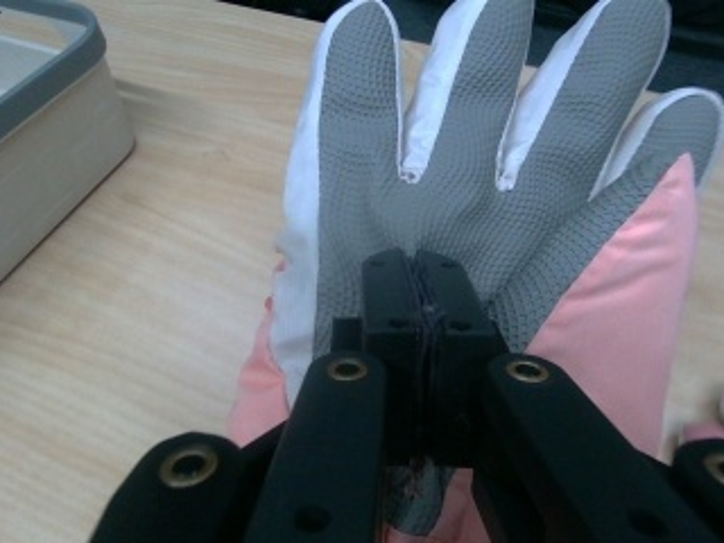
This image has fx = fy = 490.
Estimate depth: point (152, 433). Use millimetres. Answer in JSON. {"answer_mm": 235}
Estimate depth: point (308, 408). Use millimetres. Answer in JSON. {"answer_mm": 63}
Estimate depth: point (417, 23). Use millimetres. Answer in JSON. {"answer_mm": 1602}
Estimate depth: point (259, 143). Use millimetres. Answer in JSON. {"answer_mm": 355}
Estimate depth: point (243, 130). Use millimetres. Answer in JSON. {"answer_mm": 364}
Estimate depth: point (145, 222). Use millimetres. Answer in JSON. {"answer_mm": 312}
